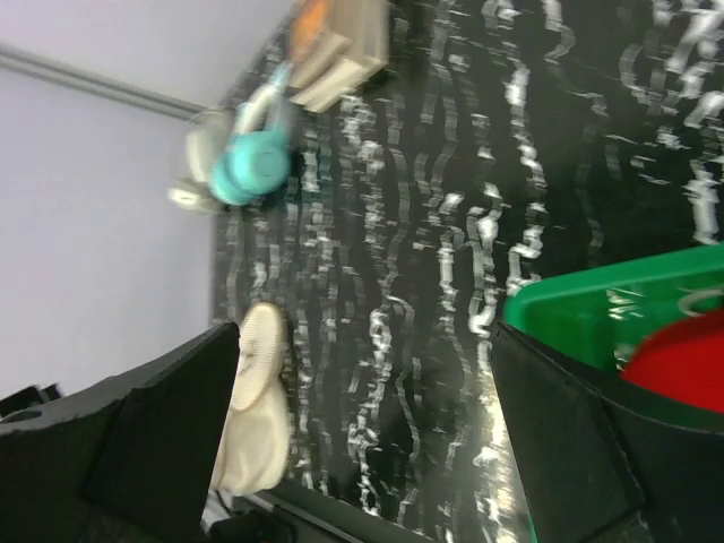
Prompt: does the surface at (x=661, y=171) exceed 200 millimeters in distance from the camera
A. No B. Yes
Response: B

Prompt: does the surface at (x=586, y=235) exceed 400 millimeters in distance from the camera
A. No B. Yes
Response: A

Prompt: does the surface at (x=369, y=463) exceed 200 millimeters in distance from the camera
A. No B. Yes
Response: B

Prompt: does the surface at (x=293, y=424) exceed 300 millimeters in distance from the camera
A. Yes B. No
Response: A

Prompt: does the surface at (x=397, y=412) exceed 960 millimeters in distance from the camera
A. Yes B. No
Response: B

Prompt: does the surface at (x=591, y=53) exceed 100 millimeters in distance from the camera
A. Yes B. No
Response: A

